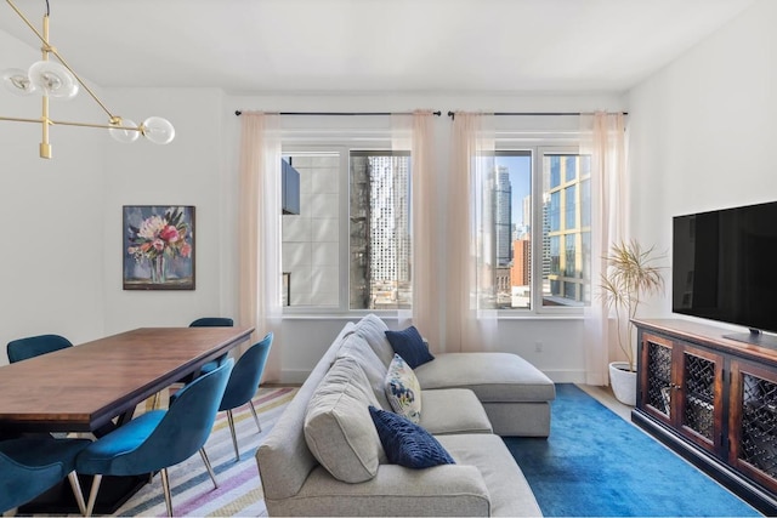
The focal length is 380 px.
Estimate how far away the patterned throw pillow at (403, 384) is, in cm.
205.3
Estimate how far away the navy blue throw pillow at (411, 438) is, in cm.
144.1
